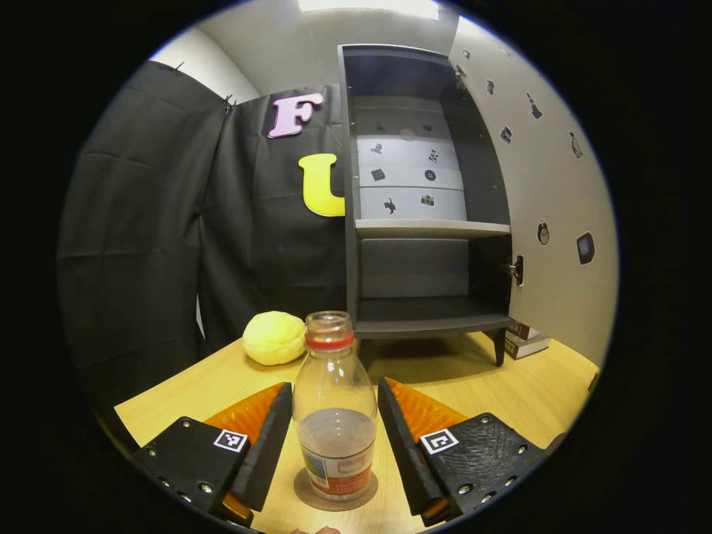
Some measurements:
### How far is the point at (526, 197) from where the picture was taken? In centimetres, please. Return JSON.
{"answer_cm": 32.9}

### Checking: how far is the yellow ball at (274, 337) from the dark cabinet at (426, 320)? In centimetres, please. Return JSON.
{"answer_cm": 33.6}

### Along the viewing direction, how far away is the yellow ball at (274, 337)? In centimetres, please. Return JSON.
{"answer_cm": 49.2}

